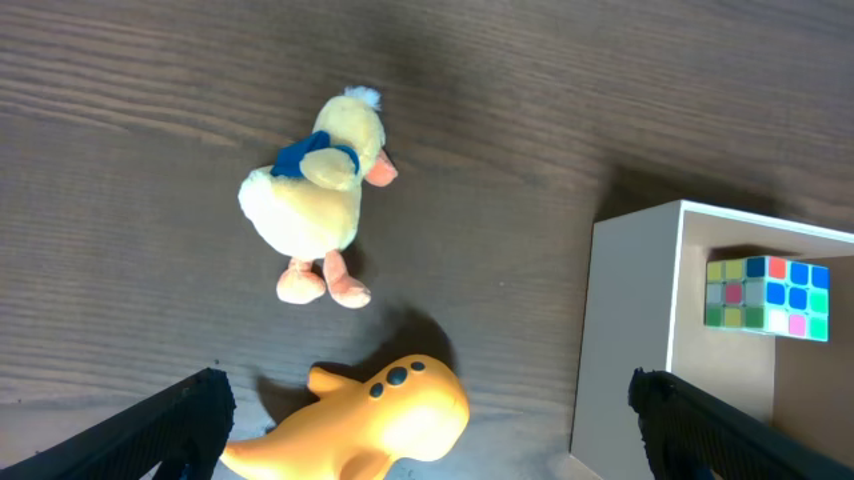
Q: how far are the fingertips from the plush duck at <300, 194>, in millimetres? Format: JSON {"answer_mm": 194}
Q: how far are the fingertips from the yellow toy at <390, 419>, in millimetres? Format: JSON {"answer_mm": 179}
